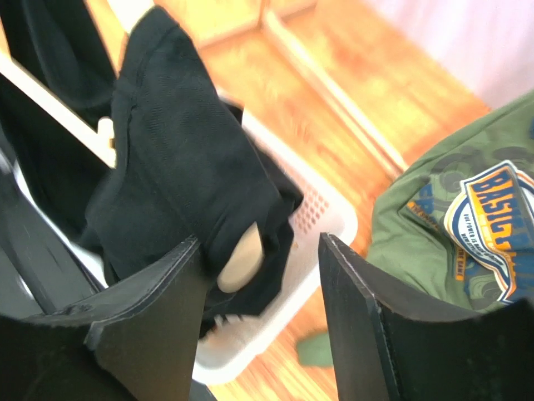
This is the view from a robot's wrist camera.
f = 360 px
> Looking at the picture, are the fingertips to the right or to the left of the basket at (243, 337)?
right
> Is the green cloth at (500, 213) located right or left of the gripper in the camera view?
right
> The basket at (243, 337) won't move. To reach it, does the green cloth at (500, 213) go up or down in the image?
down
